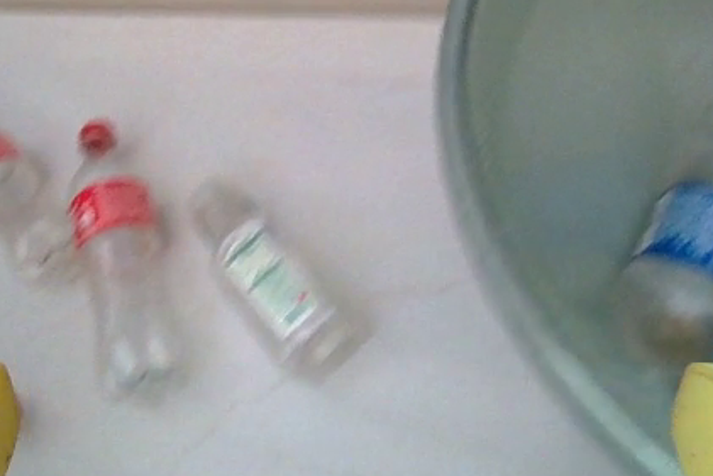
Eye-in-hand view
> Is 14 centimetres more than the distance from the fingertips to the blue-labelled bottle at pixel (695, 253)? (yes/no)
no
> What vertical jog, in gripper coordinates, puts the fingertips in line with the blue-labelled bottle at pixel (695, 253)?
down by 10.0 centimetres
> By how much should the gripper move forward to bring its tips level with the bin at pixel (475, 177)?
7.1 centimetres
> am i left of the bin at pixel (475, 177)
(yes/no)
yes
